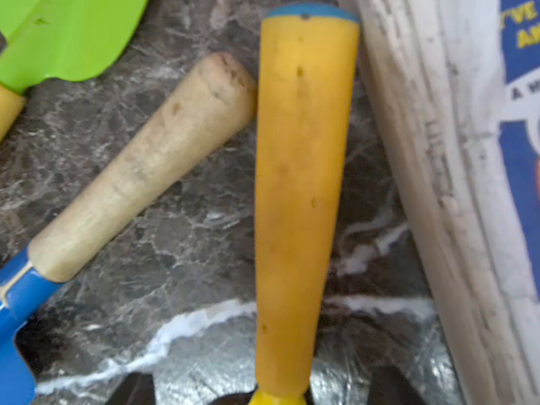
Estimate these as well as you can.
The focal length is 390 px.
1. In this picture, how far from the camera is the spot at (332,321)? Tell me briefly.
The spot at (332,321) lies at roughly 0.131m from the camera.
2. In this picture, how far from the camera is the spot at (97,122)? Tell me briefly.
The spot at (97,122) lies at roughly 0.141m from the camera.
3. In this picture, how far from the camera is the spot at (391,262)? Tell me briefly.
The spot at (391,262) lies at roughly 0.126m from the camera.
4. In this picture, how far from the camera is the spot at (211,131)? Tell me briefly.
The spot at (211,131) lies at roughly 0.114m from the camera.
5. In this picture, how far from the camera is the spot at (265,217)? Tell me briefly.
The spot at (265,217) lies at roughly 0.110m from the camera.
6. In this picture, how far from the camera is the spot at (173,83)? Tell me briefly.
The spot at (173,83) lies at roughly 0.134m from the camera.
